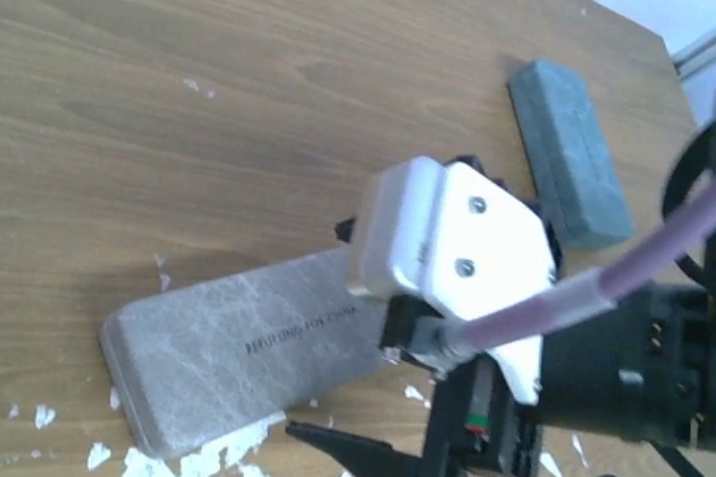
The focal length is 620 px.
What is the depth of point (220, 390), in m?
0.262
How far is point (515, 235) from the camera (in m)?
0.186
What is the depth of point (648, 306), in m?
0.205
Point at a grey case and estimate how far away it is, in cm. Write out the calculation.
Pixel: (206, 357)
Endpoints: (223, 277), (273, 411)
Size in pixels = √((273 − 223)² + (411 − 277)²) = 143 px
Real size ≈ 6.4 cm
Distance from the camera = focal length × real size ÷ size in pixels = 620 × 6.4 ÷ 143 = 27.7 cm
